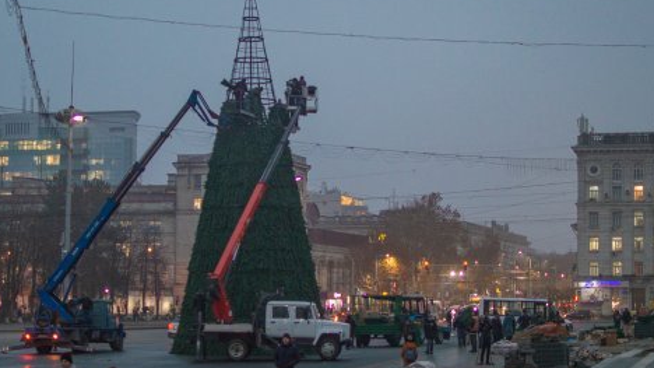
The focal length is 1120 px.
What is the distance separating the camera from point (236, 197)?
43687mm

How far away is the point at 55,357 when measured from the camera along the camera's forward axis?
41.3 meters

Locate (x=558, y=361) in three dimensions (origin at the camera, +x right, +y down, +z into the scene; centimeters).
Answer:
(635, 488, 3094)

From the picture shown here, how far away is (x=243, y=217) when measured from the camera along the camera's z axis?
4169 centimetres

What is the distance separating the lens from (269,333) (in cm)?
4142

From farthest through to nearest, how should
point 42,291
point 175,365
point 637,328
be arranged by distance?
point 637,328
point 42,291
point 175,365

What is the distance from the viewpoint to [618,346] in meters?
46.5

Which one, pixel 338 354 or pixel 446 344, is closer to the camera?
pixel 338 354

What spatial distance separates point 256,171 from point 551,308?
37.2 m

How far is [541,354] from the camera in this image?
101 feet

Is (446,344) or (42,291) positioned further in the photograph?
(446,344)

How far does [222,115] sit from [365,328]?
16.0 meters

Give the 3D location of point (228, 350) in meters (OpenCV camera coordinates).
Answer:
(-3.70, 6.26, 41.69)

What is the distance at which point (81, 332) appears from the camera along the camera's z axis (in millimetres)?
45720

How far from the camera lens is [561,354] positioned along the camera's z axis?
31.1 meters

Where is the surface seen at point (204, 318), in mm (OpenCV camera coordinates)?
(-4691, 5150, 42546)

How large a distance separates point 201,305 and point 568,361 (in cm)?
1521

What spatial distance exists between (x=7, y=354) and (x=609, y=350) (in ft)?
77.0

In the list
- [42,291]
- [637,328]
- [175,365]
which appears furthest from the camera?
[637,328]

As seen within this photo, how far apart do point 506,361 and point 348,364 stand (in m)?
8.76

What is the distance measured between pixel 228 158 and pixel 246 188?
157 centimetres

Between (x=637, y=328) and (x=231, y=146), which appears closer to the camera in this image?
(x=231, y=146)

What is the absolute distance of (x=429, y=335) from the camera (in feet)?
146
